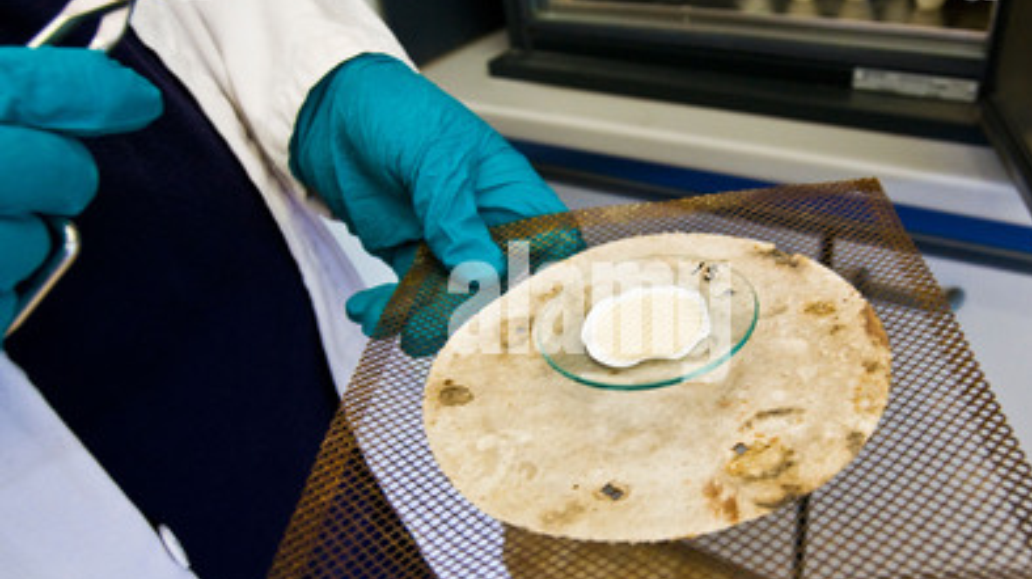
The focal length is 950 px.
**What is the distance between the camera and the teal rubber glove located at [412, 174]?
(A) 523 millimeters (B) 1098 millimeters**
(A)

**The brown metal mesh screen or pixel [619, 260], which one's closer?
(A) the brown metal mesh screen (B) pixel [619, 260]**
(A)

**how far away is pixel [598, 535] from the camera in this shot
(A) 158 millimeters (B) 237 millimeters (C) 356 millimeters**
(C)

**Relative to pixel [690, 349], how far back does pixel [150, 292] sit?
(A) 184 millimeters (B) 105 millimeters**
(B)

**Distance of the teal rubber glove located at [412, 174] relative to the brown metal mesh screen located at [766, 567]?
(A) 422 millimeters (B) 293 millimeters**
(B)

